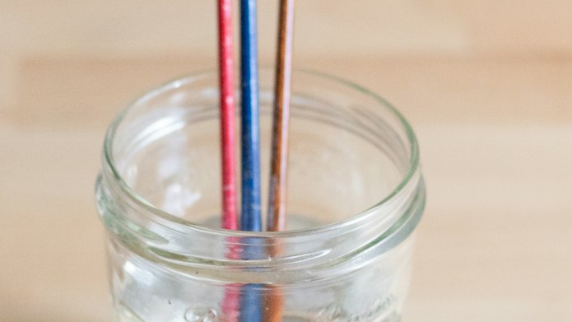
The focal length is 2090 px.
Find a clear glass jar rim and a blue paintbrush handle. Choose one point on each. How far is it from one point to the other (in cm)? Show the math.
Clear glass jar rim: at (285, 234), depth ≈ 48.7 cm
Blue paintbrush handle: at (248, 34), depth ≈ 49.9 cm
Offset across the image ≈ 4.9 cm
Depth offset = 49.9 - 48.7 = 1.2 cm
Straight-line distance = √(offset across the image² + depth offset²) = √(4.9² + 1.2²) = 5.0 cm
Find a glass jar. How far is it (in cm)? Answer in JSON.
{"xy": [259, 305], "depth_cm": 50.1}
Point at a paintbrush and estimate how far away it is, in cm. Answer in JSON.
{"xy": [284, 139], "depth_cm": 50.6}
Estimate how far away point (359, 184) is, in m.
0.56
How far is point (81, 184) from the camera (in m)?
0.66
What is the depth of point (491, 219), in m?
0.64
